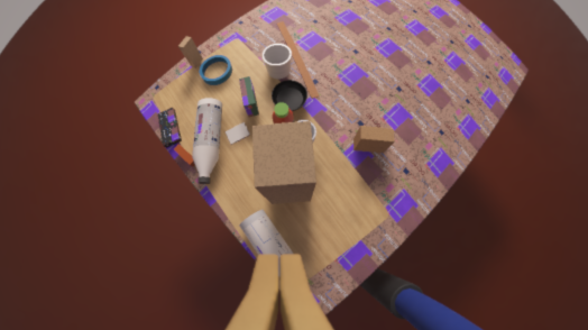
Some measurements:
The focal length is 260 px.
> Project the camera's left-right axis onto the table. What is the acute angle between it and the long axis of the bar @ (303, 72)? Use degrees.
71 deg.
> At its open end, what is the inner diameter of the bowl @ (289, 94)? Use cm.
8.9 centimetres.
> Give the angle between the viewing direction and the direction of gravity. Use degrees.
15 deg.
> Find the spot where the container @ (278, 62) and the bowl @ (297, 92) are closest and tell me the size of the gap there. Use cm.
2.4 centimetres.
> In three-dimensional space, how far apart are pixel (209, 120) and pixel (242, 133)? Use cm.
9.2 centimetres.
